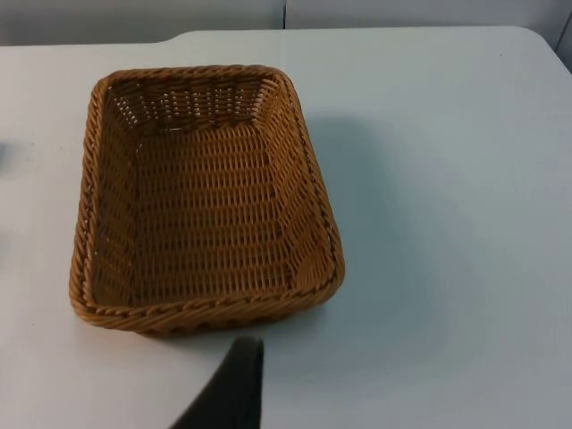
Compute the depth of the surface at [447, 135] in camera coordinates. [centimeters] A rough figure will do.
61 cm

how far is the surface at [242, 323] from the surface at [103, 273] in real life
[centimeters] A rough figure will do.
11 cm

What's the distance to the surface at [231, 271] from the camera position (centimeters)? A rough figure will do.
47 cm

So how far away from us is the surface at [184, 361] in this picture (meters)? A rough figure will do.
0.42 m

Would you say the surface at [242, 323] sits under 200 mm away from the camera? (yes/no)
No

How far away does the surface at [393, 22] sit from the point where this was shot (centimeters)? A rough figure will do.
80 cm

